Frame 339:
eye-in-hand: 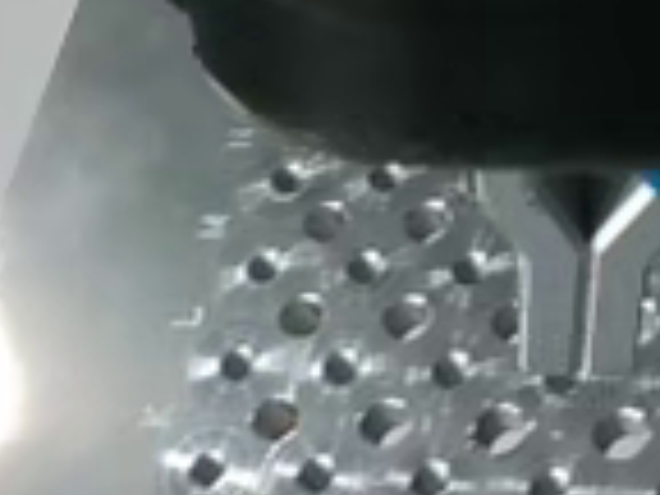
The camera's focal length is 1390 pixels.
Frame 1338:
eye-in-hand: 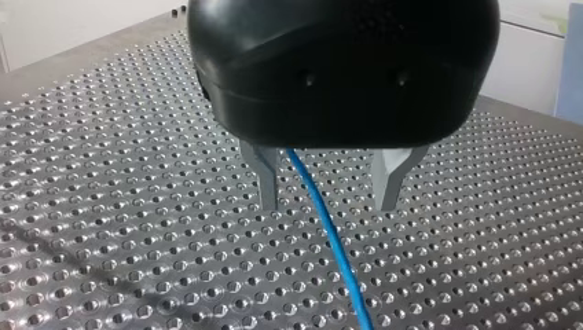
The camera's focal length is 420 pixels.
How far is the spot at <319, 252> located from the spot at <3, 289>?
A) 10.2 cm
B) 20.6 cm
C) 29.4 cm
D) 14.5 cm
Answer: B) 20.6 cm
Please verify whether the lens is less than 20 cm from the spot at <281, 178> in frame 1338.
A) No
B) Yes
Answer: A) No
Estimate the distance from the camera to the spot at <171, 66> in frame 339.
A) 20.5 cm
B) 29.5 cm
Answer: B) 29.5 cm
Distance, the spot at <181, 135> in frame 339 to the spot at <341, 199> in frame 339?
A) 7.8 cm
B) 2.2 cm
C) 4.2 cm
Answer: C) 4.2 cm
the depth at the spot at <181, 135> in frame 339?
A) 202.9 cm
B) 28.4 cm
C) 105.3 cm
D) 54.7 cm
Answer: B) 28.4 cm
